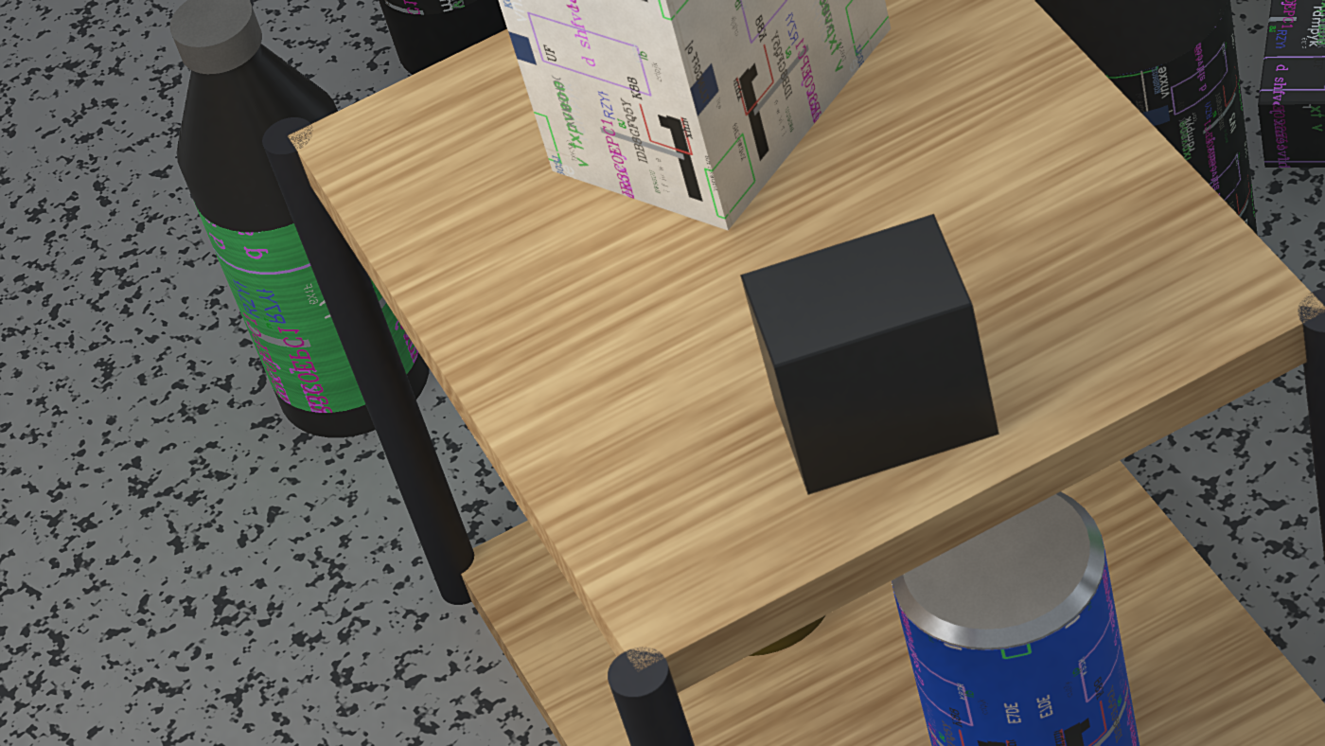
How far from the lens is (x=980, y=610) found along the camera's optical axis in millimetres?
1085

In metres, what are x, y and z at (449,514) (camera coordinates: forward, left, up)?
(1.280, 0.076, -0.050)

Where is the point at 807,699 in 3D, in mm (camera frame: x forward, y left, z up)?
(1230, -50, -112)

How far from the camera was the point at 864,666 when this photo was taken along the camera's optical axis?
1.24 meters

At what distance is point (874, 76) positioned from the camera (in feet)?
3.65

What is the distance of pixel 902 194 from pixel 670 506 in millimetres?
132

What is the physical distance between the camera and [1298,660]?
1219mm

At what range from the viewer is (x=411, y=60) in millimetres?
1505

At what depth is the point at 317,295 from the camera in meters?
1.32

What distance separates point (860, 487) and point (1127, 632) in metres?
0.25

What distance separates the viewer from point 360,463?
53.93 inches

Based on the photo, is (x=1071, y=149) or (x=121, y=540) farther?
(x=121, y=540)

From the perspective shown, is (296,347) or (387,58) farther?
(387,58)

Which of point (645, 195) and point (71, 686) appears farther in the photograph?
point (71, 686)

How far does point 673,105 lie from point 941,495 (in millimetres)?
145

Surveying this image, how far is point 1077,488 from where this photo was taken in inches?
49.95

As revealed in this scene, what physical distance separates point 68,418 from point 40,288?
7.9 centimetres
